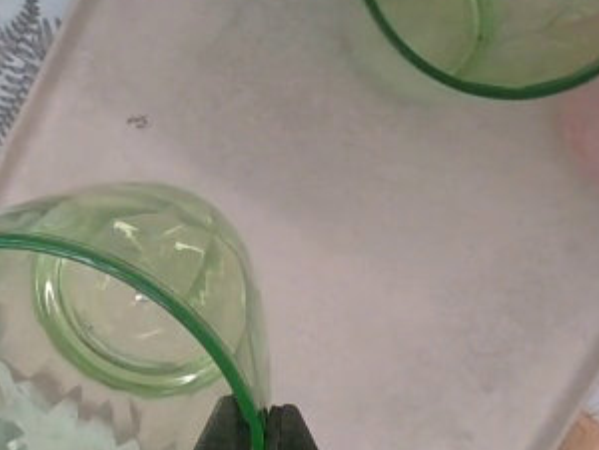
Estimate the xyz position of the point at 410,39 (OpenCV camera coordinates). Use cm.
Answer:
(4.6, -7.6, 33.7)

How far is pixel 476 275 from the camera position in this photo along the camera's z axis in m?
0.345

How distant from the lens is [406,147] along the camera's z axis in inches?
13.41

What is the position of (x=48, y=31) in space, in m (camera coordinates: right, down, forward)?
(-0.105, -0.080, 0.336)

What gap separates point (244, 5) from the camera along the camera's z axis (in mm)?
335

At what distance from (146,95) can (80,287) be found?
0.152 m

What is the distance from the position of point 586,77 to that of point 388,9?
147mm

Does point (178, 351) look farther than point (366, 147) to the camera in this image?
No

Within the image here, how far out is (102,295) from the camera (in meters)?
0.203

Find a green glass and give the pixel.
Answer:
(12, 393)

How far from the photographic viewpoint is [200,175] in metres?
0.338

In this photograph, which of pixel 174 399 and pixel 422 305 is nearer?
pixel 174 399

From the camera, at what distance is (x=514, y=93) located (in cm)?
20.3

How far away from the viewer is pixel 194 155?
338mm

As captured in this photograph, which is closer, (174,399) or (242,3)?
(174,399)

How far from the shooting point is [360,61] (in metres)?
0.338

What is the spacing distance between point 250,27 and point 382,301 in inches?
5.04
